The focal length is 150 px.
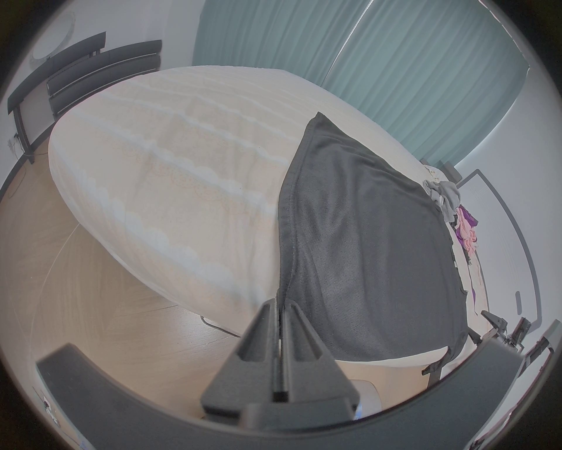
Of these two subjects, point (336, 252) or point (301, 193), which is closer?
point (336, 252)

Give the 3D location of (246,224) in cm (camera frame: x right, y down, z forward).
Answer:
(-3.0, 0.0, 12.8)

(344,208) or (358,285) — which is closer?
(358,285)

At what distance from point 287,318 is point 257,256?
0.189ft

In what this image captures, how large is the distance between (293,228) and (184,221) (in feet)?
0.301

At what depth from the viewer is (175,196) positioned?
0.116 meters

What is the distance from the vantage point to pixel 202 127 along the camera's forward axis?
6.71 inches

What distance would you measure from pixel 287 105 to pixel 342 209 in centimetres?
32.2

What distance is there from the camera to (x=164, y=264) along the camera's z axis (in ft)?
0.322

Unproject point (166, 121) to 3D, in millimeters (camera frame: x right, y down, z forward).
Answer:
(-155, -141, 151)

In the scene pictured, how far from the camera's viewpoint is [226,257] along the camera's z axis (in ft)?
0.365

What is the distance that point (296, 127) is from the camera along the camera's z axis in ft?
0.870

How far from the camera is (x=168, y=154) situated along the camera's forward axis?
13.1 centimetres

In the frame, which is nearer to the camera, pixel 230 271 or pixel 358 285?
pixel 230 271

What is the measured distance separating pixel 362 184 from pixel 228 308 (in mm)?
255

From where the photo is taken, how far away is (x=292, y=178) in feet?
0.567

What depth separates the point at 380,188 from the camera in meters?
0.260

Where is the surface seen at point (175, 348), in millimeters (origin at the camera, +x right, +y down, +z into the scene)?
(-313, 365, 315)

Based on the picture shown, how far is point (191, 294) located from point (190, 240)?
44mm

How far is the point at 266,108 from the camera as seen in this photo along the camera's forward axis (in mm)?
268

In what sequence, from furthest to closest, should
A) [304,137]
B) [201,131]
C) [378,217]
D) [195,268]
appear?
[304,137] → [378,217] → [201,131] → [195,268]

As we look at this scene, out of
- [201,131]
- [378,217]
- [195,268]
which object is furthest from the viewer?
[378,217]

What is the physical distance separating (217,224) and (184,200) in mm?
37
